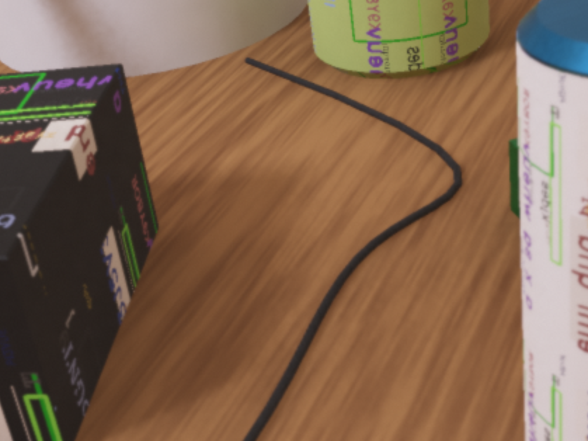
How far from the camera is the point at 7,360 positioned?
0.312 metres

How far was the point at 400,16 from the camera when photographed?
0.517 metres

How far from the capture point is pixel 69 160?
0.344m

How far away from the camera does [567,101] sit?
0.700 feet

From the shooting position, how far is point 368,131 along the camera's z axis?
1.621ft

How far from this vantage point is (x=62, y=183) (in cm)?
33.7
